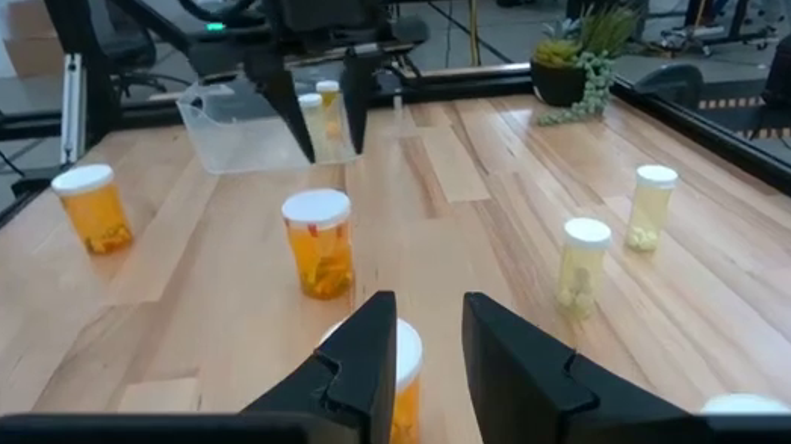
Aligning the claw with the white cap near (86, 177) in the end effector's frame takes 255 mm left and 44 mm down.
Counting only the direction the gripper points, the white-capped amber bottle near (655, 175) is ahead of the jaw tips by 241 mm.
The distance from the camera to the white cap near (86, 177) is 390 mm.
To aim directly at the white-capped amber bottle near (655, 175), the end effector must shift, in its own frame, down.
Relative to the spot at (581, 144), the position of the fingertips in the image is lower.
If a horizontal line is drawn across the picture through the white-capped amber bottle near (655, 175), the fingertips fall below it.
